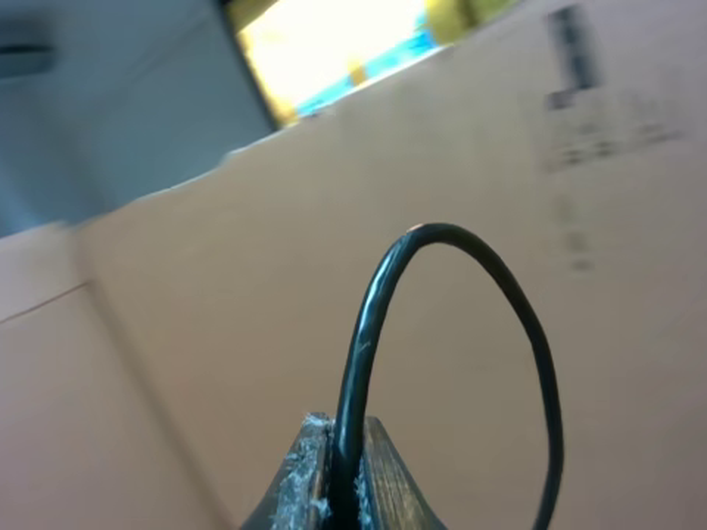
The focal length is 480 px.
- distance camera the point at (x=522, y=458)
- 57.9 centimeters
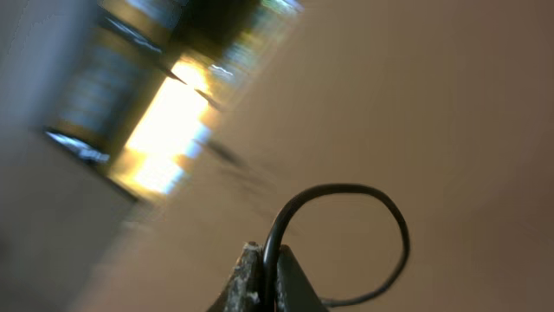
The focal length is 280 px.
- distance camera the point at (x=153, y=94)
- 274.0 centimeters
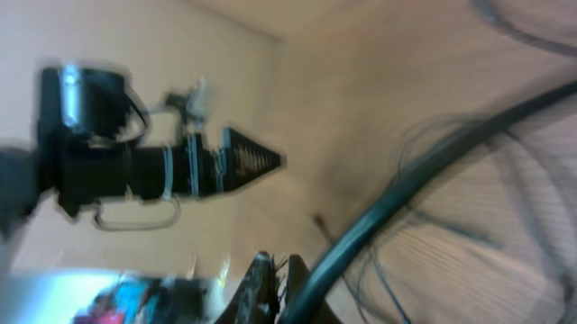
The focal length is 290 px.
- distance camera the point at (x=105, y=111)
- 26.2 centimeters
